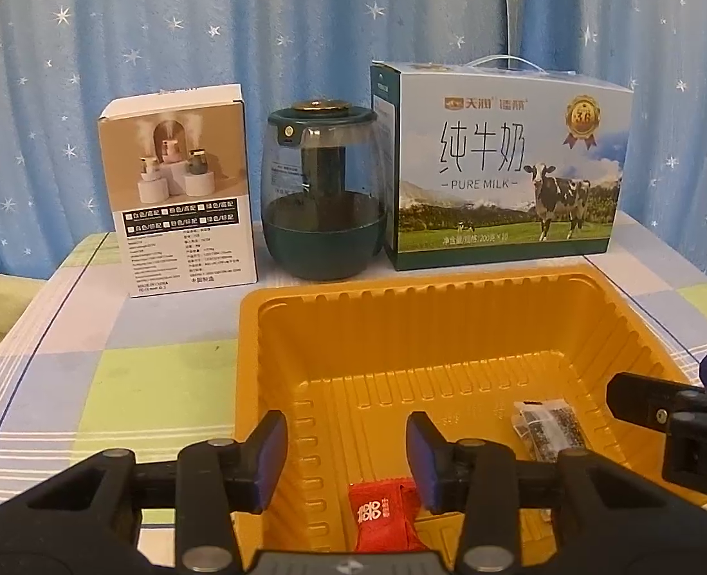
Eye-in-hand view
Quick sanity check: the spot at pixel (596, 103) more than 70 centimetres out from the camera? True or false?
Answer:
False.
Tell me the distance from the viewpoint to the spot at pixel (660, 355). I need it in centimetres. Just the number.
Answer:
27.0
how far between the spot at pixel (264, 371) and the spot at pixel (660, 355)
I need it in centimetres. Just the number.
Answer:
25.7
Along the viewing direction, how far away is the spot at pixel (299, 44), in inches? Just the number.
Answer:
25.8
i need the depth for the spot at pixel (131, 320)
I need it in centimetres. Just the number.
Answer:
41.8
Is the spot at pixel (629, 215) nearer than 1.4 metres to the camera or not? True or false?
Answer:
True.
